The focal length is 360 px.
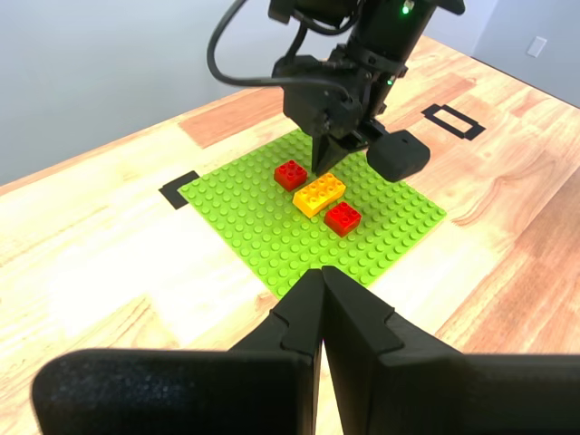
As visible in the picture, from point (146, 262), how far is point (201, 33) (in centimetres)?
90.8

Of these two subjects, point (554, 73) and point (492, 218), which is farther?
point (554, 73)

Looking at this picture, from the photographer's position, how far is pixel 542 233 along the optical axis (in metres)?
0.47

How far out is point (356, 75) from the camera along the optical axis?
31.8 cm

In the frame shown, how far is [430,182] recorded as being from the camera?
1.676ft

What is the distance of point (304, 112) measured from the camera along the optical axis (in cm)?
31.1

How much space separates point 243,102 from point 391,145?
1.146 ft

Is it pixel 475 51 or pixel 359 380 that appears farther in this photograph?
pixel 475 51

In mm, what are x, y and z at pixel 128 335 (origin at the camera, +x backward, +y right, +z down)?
(-339, -152, 114)

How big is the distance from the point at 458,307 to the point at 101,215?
425mm

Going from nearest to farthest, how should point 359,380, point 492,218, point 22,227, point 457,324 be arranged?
point 359,380
point 457,324
point 22,227
point 492,218

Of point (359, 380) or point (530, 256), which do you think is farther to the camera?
point (530, 256)

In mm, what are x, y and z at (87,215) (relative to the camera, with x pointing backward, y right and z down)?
(-425, -240, -2)

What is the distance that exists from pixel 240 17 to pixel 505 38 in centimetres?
220.0

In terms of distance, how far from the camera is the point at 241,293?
0.38 metres

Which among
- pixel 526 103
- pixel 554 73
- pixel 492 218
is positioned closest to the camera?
pixel 492 218

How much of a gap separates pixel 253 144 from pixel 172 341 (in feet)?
1.00

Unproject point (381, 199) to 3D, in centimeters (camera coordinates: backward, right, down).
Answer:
(-47.8, 12.7, -2.3)

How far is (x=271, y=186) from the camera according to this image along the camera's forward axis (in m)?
0.48

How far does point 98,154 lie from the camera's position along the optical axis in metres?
0.49

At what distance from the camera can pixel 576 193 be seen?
521 millimetres

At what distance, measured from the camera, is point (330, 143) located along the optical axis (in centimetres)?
38.4

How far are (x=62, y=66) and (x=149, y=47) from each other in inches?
9.15
